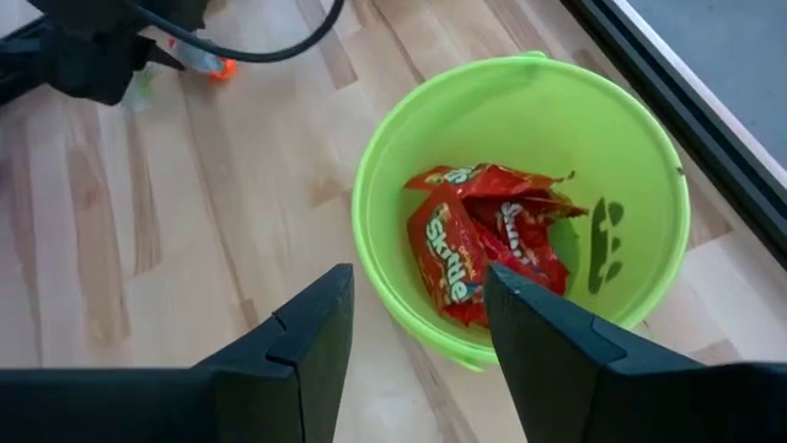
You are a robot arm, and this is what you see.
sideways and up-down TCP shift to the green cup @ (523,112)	Right 6 cm; up 3 cm.
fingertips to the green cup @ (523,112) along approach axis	14 cm.
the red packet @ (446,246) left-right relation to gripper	Right.
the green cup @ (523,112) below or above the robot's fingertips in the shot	Above.
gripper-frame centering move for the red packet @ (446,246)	Right 2 cm; down 4 cm.
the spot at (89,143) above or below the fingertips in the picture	Above.
